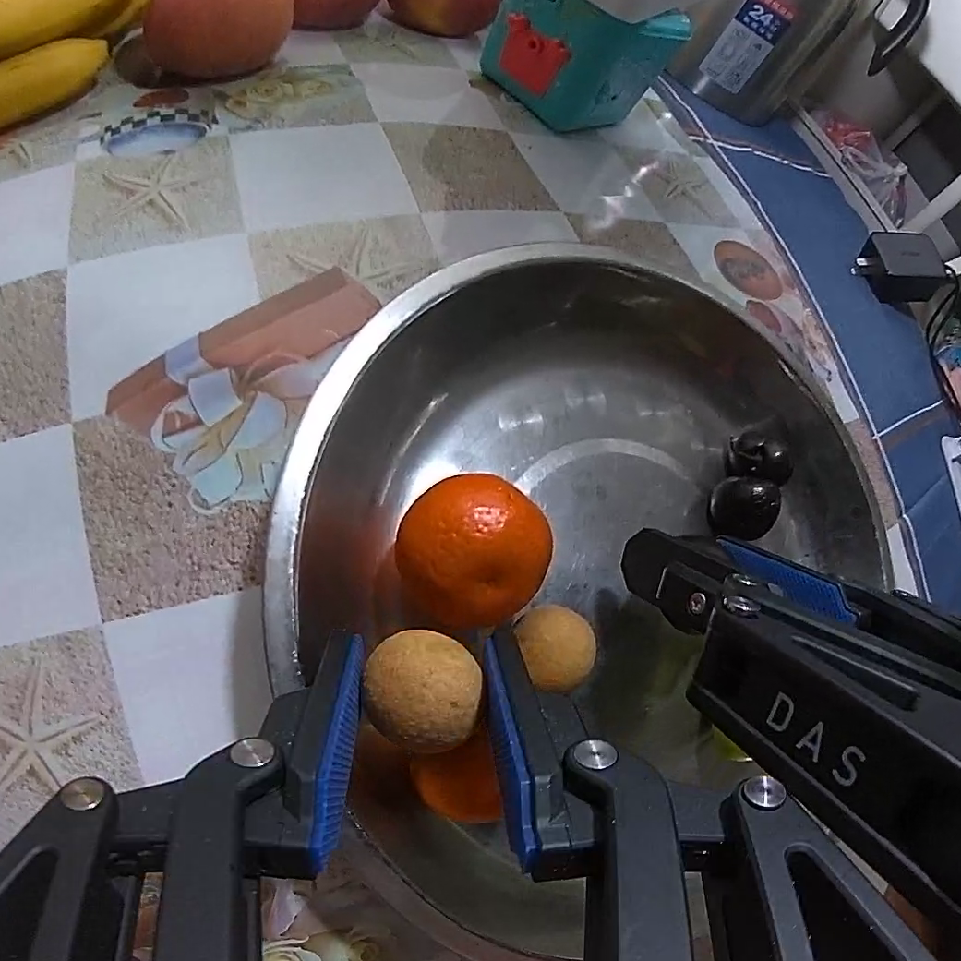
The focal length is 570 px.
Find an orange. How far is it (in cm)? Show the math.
Pixel: (475, 545)
Edge pixels: (418, 608), (524, 494)
Span in the image = sqrt((524 - 418)^2 + (608 - 494)^2) = 156 px
Physical span: about 3.9 cm
Distance = focal length * physical span / span in the image = 570 * 3.9 / 156 = 14.2 cm
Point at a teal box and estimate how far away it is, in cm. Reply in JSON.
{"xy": [578, 65], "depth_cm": 20.3}
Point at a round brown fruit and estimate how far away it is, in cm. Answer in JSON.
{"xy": [424, 682], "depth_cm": 10.7}
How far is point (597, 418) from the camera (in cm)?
19.2
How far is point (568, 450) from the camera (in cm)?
18.6
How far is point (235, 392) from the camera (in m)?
0.164
